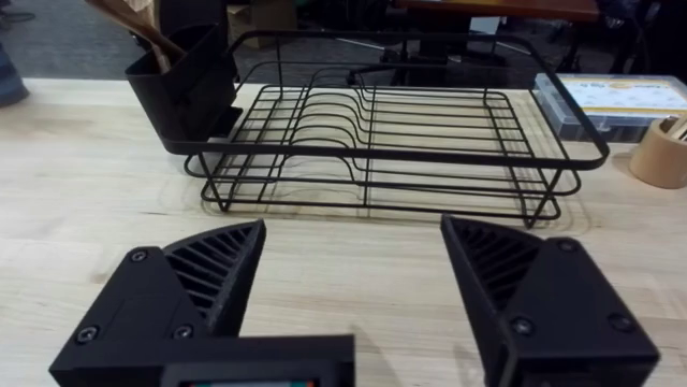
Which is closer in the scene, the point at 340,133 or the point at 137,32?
the point at 137,32

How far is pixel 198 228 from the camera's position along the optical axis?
15.81 inches

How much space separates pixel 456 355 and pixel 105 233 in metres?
0.353

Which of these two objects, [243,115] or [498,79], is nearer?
[243,115]

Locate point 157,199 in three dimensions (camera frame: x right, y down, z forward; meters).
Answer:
(-0.212, 0.013, 0.437)

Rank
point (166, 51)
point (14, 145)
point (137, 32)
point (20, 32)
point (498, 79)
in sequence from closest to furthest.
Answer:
point (137, 32) → point (166, 51) → point (14, 145) → point (498, 79) → point (20, 32)

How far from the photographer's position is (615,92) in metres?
0.533

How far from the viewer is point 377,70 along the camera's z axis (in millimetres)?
2635

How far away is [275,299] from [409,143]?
27.7 cm

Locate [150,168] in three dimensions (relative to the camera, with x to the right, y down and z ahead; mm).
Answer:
(-242, -24, 481)

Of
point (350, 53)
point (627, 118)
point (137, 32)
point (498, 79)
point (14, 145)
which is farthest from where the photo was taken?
point (350, 53)

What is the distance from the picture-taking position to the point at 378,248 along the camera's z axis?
1.239 ft

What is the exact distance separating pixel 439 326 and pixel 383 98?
394mm

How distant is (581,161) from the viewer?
1.042 feet

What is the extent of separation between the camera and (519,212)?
0.412 metres

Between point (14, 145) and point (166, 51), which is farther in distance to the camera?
point (14, 145)

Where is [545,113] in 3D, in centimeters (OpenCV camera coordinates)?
(28.5, -10.8, 56.6)

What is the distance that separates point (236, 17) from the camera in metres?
3.114

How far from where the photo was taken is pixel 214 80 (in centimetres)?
47.7

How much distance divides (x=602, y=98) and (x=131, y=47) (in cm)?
365.3

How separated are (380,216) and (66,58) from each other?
12.209 feet

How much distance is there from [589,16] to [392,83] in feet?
4.418

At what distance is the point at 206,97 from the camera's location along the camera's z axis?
18.06 inches
